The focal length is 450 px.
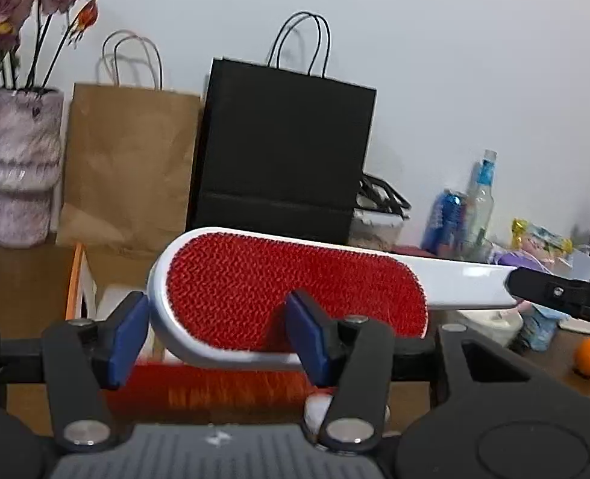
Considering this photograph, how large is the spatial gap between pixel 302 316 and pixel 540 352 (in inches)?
26.83

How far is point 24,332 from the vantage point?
42.2 cm

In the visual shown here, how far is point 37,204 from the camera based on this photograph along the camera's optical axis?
603 mm

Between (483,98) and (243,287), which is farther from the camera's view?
(483,98)

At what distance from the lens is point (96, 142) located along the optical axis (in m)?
0.636

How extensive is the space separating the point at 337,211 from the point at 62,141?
18.15 inches

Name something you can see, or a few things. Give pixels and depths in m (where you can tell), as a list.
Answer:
- white lint brush [283, 295]
- black paper bag [283, 156]: 0.673 m
- brown paper bag [129, 162]: 0.648 m

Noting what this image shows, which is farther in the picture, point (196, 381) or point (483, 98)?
point (483, 98)

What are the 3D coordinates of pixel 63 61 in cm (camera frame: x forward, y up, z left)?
(61.5, 28.5, 36.8)

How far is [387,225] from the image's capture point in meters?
0.770

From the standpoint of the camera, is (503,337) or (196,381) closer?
(196,381)

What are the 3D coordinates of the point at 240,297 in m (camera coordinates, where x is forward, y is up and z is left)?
(0.157, -0.021, 0.019)

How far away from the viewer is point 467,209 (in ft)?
2.981

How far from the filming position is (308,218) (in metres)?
0.716

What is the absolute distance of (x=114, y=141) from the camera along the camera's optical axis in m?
0.639

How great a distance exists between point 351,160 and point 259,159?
0.148m

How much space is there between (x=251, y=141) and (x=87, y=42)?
0.317 m

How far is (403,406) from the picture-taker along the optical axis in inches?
18.54
